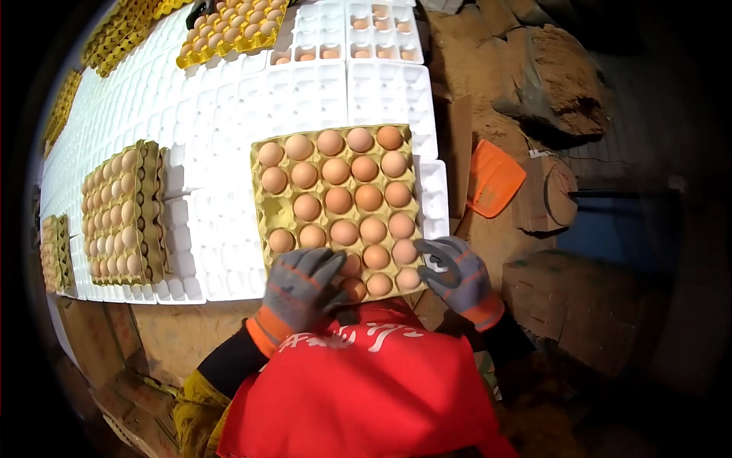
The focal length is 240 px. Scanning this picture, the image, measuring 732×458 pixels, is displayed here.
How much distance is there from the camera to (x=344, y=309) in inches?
14.12

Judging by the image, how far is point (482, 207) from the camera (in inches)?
60.50

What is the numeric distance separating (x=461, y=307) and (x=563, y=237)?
2246 millimetres

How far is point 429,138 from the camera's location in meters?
0.483

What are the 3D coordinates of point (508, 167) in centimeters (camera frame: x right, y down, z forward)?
(80.0, -45.5, 139.1)

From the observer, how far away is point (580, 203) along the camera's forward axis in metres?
1.433

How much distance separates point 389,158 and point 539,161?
5.064 ft

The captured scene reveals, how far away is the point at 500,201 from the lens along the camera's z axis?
1523 mm

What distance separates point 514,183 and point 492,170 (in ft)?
0.661

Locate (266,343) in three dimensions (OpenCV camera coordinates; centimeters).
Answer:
(-16.1, 14.2, 25.3)

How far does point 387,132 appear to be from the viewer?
367mm

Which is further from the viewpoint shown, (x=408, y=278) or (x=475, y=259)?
(x=408, y=278)

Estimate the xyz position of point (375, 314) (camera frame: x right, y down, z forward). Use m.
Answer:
(-0.024, 0.131, 0.374)

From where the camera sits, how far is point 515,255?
1.773 m

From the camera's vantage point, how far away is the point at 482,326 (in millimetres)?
305

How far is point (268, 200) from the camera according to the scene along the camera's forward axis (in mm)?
341

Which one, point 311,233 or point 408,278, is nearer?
point 311,233

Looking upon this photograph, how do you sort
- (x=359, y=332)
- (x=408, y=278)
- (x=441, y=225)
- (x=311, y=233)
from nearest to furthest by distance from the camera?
(x=359, y=332)
(x=311, y=233)
(x=408, y=278)
(x=441, y=225)

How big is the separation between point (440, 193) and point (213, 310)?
145.9 centimetres

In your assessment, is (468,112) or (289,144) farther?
(468,112)

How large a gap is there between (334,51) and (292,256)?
0.486 meters

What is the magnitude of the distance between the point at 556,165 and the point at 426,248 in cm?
157.2

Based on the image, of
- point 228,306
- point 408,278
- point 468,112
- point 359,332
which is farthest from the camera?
point 228,306
